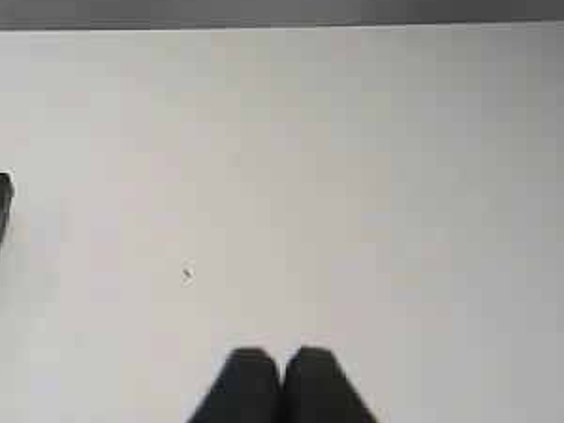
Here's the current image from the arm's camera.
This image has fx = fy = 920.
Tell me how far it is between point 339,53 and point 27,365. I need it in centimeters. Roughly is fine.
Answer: Approx. 35 centimeters
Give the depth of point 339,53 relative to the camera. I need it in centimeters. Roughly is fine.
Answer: Approx. 65 centimeters
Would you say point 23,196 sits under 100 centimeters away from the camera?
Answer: Yes
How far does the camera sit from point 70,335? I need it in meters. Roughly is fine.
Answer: Approx. 0.40 meters
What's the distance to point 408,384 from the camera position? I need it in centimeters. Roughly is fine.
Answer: Approx. 38 centimeters
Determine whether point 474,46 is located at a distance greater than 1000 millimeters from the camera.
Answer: No
